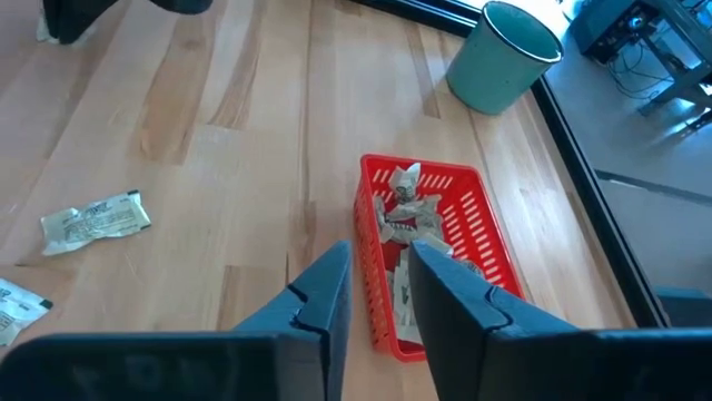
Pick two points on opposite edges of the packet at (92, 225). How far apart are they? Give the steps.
Physical span ≈ 2.4 cm
Opposite edges: (87, 205), (96, 239)
Span in pixels = √((96 − 87)² + (239 − 205)²) = 35 px
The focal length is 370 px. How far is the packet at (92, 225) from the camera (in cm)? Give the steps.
Depth = focal length × physical span ÷ span in pixels = 370 × 2.4 ÷ 35 = 25.4 cm
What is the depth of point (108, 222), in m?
0.24
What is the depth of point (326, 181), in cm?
33.0
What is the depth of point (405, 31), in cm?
52.2
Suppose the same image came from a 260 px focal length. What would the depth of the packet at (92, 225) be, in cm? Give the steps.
Depth = focal length × physical span ÷ span in pixels = 260 × 2.4 ÷ 35 = 17.8 cm
